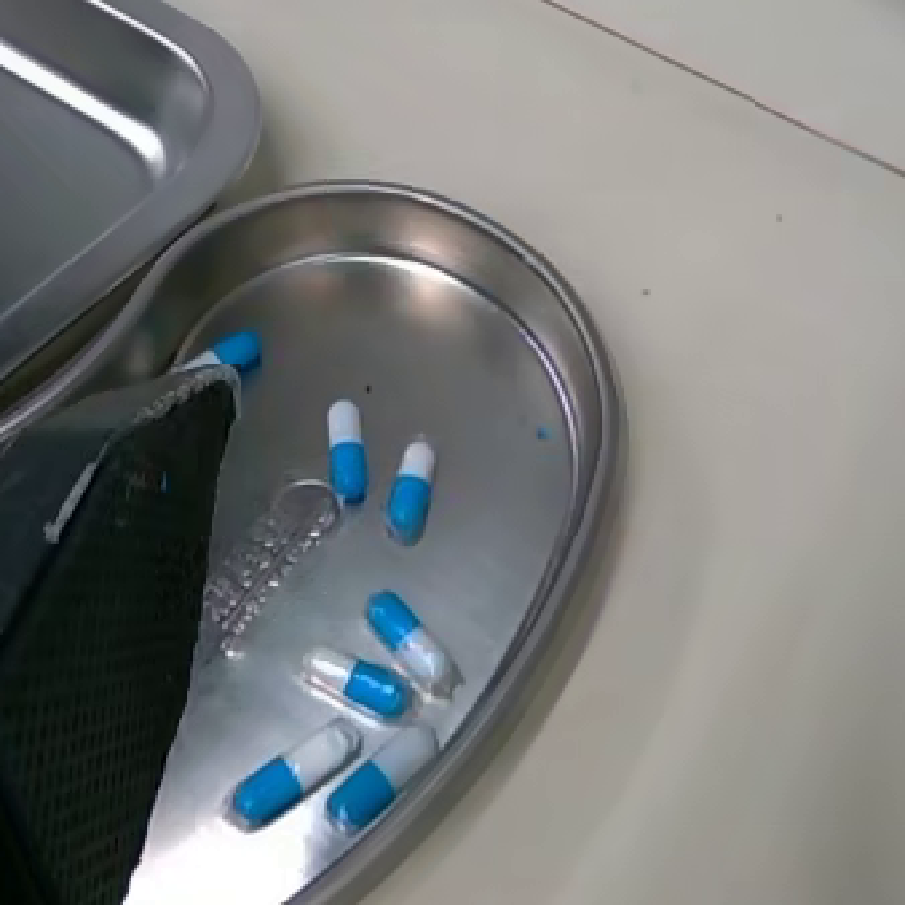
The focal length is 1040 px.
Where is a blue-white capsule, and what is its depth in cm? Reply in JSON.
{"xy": [279, 783], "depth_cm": 18.1}
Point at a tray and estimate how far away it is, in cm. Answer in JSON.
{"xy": [60, 121], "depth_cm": 28.0}
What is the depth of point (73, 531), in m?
0.07
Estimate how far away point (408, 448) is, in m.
0.23
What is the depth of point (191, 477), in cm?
8.8
